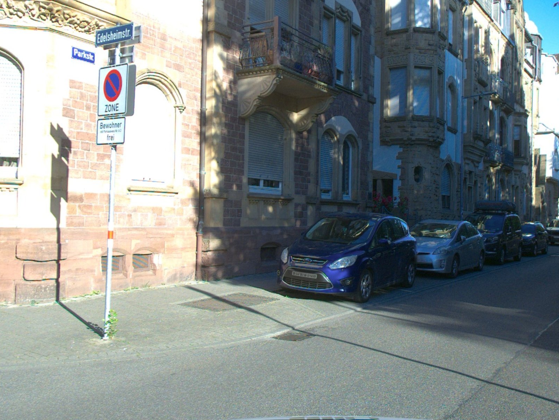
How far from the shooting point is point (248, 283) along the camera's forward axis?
12.4 metres

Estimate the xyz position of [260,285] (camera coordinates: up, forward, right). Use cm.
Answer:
(-155, 1216, -41)

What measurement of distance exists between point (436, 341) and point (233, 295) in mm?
4381

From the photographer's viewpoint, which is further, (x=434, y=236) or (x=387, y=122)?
(x=387, y=122)

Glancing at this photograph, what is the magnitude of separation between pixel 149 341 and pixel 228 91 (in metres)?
6.85

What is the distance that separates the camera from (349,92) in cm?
1785

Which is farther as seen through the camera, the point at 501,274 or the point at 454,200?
the point at 454,200

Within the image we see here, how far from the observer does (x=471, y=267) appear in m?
16.2

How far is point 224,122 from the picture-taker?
41.3 feet

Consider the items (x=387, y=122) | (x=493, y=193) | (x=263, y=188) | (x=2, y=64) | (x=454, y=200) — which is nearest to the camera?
(x=2, y=64)

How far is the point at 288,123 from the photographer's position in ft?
48.1

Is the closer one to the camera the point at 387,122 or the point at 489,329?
the point at 489,329

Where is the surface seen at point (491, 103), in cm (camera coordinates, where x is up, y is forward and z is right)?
(595, 3264, 1246)

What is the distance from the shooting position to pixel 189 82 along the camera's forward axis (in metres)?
12.0

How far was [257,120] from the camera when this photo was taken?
45.6 ft

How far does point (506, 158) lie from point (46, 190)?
3060 centimetres

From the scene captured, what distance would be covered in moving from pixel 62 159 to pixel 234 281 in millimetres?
4608

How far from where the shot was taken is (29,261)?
9111mm

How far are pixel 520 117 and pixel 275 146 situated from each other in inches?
1120

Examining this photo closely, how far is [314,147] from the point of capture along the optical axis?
15715 mm

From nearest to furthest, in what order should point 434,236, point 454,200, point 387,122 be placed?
point 434,236 < point 387,122 < point 454,200

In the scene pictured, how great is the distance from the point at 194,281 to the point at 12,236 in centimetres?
395

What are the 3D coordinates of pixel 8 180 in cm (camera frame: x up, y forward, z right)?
(45, 922, -433)
